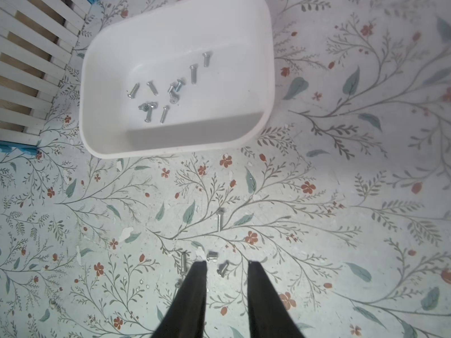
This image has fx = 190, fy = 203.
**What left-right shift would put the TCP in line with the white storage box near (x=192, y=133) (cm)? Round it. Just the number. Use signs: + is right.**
-5

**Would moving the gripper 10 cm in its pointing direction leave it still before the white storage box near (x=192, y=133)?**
Yes.

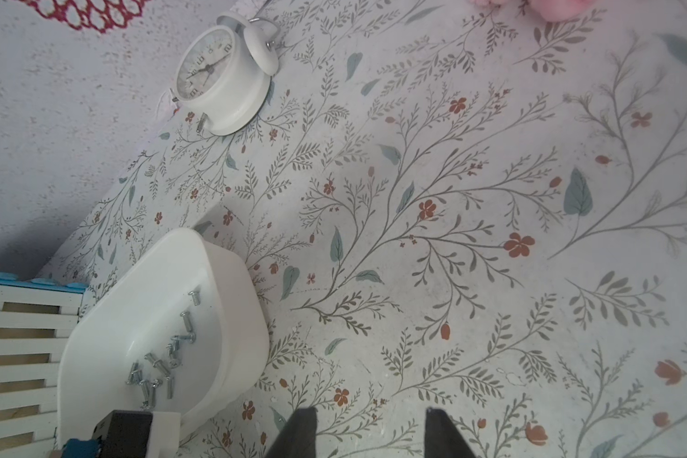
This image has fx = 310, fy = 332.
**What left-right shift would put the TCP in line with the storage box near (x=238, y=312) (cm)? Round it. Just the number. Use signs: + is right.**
-11

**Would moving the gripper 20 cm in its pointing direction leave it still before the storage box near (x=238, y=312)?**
No.

